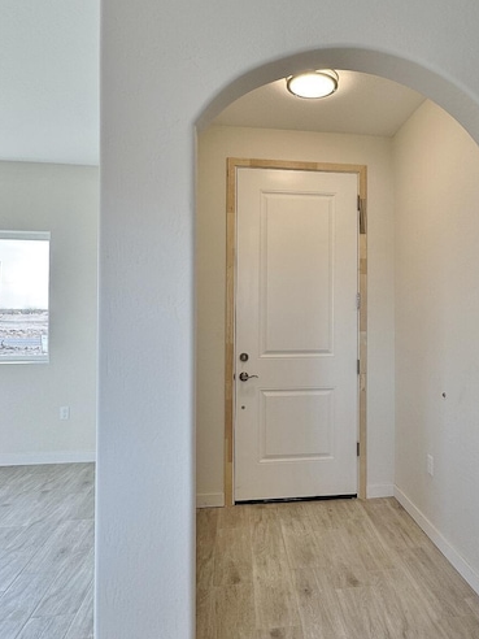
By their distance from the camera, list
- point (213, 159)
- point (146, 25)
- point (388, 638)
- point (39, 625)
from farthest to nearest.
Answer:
1. point (213, 159)
2. point (39, 625)
3. point (388, 638)
4. point (146, 25)

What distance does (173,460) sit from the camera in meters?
1.55

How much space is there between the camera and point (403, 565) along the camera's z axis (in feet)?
7.87

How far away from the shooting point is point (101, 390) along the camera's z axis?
1.54 meters

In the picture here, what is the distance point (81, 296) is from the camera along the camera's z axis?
454 cm

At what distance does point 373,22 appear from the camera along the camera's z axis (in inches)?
62.1

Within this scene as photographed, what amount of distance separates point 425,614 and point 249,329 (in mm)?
1871

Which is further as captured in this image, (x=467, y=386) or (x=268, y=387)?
(x=268, y=387)

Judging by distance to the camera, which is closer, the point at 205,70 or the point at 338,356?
the point at 205,70

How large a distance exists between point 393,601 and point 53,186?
413cm

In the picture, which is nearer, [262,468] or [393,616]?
[393,616]

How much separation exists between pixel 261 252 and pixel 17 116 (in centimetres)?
195

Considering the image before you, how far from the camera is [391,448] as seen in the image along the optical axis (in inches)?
130

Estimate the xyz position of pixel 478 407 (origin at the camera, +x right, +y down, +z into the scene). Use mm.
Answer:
(1143, 417, 2164)

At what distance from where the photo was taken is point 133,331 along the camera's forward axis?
5.06 feet

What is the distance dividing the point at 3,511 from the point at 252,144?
9.82 feet

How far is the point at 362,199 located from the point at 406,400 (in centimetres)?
141

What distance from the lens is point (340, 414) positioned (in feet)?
10.7

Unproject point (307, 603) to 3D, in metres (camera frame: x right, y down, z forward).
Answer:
(0.31, 1.25, 2.15)

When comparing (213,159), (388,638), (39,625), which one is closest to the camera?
(388,638)

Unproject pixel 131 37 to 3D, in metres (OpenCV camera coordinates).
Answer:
(-0.33, -0.89, 1.53)

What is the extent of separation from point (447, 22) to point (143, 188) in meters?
1.23

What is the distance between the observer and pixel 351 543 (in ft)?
8.73
